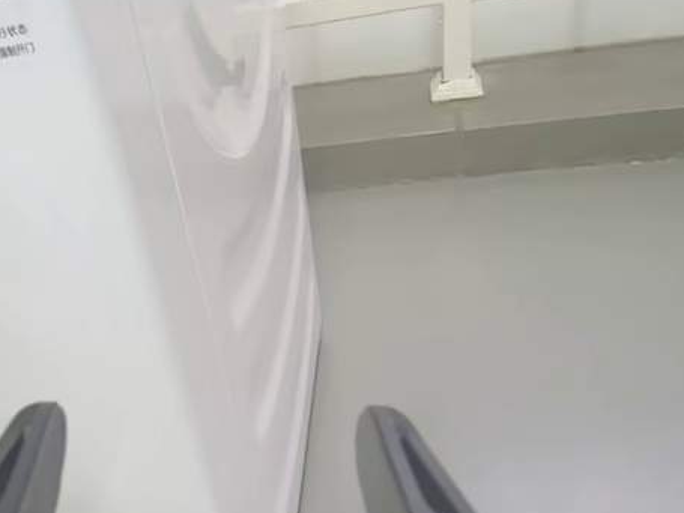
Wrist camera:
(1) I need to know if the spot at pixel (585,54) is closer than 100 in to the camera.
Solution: Yes
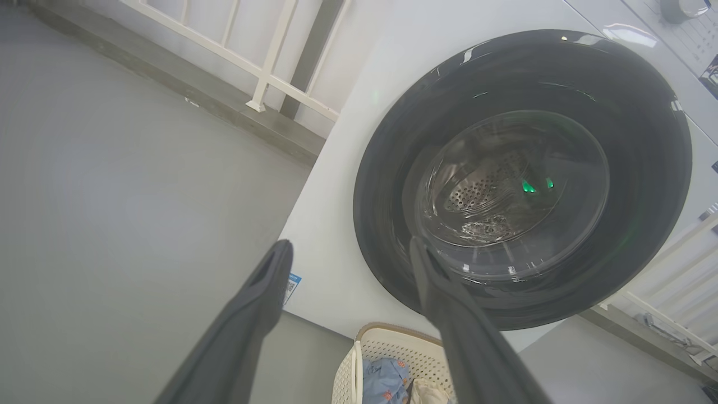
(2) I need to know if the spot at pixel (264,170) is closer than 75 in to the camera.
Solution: Yes
